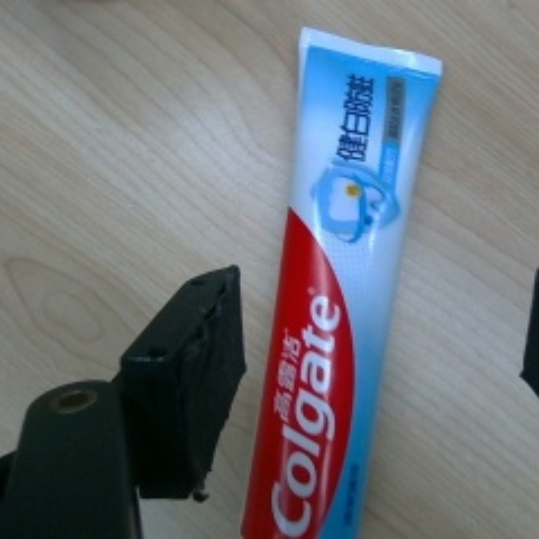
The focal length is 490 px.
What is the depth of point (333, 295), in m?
0.167
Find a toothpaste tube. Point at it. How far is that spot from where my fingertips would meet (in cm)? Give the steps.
Where the fingertips would meet: at (381, 297), depth ~ 11.2 cm
Toothpaste tube: at (369, 84), depth ~ 19.0 cm
Ahead = object depth - fingertip depth = 19.0 - 11.2 = 7.8 cm
Right of the fingertips ~ 0.2 cm
Down from the fingertips ~ -7.8 cm
Total distance = sqrt(ahead**2 + right**2 + down**2) = sqrt(7.8**2 + 0.2**2 + (-7.8)**2) = 11.0 cm
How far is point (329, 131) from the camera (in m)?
0.180
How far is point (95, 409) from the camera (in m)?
0.064
